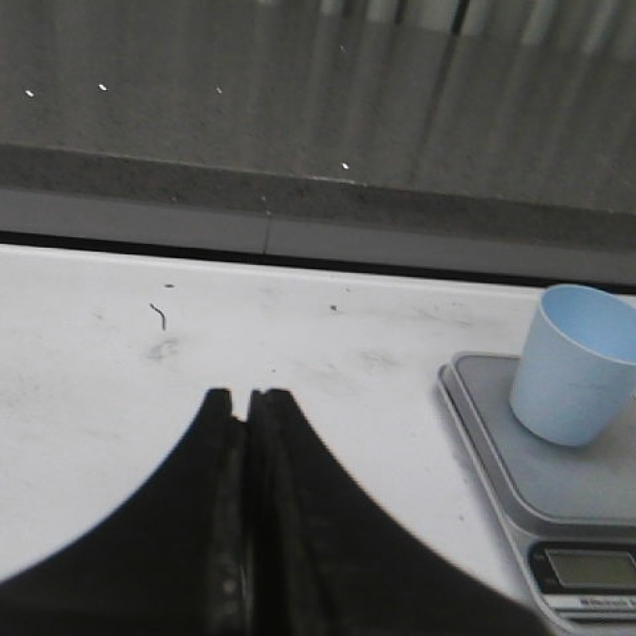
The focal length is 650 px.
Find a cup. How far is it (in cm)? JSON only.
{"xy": [579, 350], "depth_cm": 37.5}
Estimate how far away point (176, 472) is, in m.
0.09
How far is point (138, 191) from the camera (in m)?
0.56
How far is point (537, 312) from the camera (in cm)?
40.3
